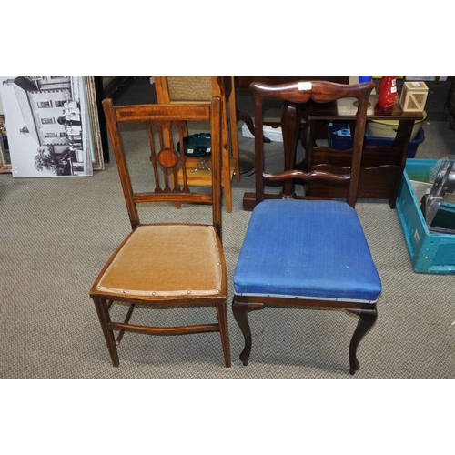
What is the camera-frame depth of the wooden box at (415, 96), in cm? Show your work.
Opposite edges: (413, 81), (413, 112)
Actual size parallel to the image plane ≈ 15.2 cm
Size in the image = 112 - 81 = 31 px
Focal length ≈ 430 px
Distance from the camera = focal length × actual size / size in the image = 430 × 15.2 / 31 = 210.8 cm
